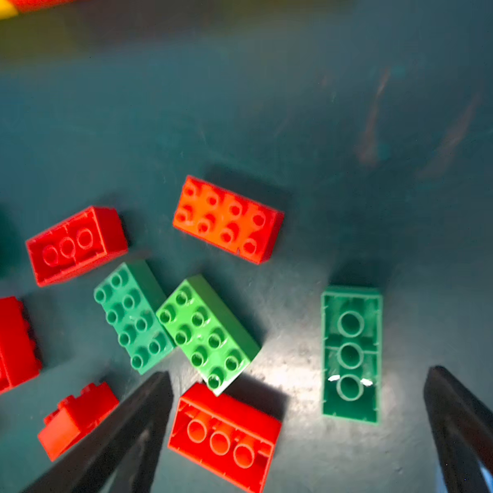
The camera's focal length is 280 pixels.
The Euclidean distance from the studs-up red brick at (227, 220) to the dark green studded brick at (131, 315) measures nine centimetres.
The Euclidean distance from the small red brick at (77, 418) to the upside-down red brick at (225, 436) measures ten centimetres.
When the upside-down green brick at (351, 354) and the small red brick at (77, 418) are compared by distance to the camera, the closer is the upside-down green brick.
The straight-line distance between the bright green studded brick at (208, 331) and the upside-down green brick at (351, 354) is nine centimetres.
